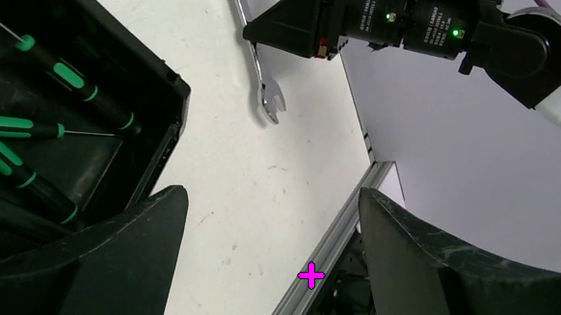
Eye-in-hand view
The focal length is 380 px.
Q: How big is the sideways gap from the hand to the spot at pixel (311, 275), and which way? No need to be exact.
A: Right 40 mm
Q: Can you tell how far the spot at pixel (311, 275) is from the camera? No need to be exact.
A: About 495 mm
